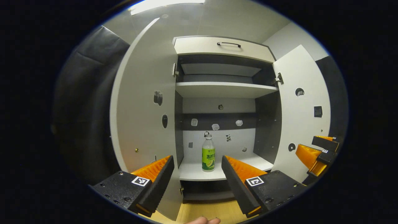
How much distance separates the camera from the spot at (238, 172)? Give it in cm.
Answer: ~9cm.
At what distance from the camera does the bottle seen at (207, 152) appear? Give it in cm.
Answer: ~39cm.
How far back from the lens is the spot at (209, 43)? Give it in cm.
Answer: ~34cm.
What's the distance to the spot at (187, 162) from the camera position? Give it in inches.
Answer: ~19in.
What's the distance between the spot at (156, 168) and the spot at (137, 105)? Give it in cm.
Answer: ~10cm.
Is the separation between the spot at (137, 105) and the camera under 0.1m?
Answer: No.
